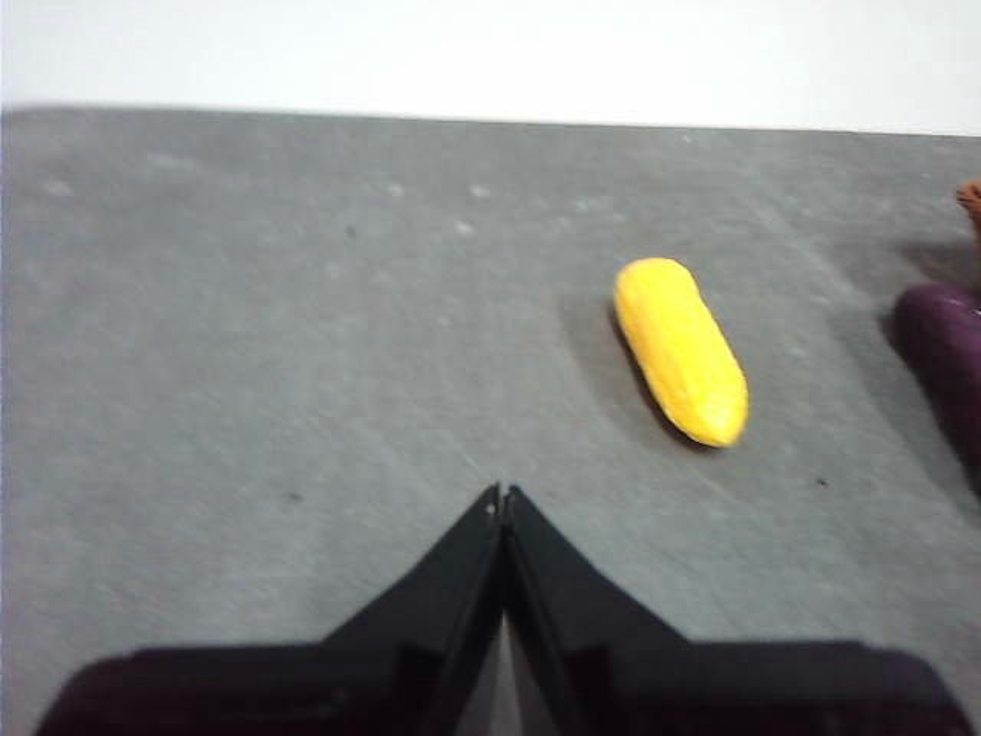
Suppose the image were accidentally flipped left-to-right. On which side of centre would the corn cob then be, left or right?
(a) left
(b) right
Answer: a
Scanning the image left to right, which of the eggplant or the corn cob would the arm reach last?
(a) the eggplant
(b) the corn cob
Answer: a
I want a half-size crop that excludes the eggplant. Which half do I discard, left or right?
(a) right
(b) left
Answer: a
